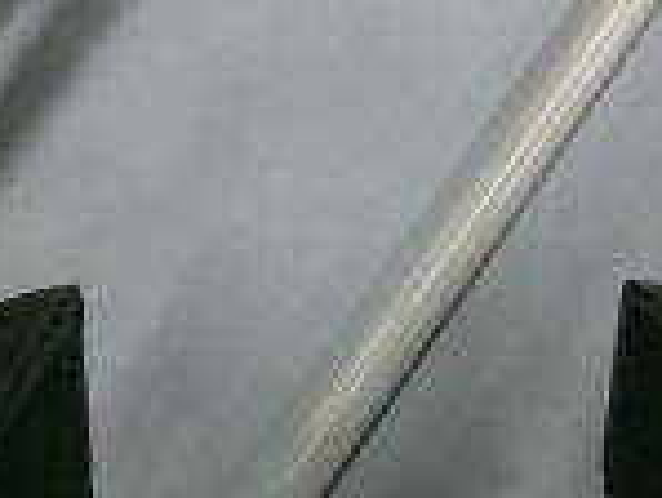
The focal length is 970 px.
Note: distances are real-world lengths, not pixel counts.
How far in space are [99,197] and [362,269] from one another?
0.114 ft

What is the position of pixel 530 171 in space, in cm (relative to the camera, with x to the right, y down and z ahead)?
(2.5, -1.0, 12.3)

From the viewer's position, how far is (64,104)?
0.123 meters

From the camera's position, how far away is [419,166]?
0.403 ft

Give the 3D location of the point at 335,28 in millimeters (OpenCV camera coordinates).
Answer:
(0, -28, 124)

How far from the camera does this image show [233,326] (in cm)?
12.1

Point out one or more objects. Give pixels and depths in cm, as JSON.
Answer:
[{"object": "slim white chopstick", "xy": [446, 255], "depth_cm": 12.2}]

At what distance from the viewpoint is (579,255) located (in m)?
0.122

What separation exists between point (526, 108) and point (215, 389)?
0.053 metres

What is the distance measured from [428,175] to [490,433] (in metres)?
0.033

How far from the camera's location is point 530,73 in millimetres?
124

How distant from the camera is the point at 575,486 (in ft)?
0.393

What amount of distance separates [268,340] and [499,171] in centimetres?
3.6

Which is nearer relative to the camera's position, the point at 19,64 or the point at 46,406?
the point at 46,406

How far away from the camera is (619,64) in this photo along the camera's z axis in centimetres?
12.4

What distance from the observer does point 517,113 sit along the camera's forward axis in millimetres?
124

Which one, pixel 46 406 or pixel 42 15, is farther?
pixel 42 15
